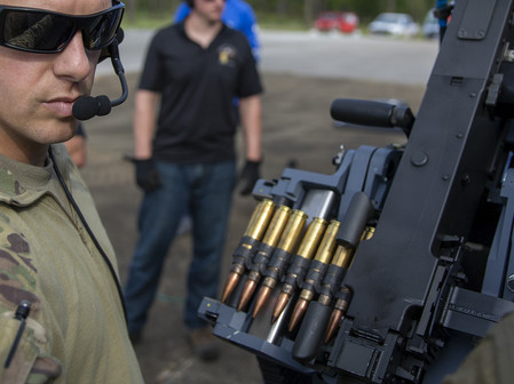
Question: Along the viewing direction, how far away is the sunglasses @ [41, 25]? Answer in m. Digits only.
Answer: 0.725

